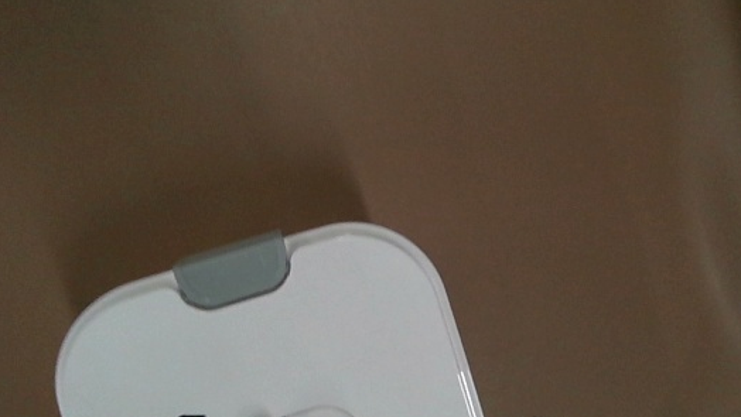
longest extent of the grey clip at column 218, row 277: 6 centimeters.
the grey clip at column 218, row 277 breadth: 3 centimeters.
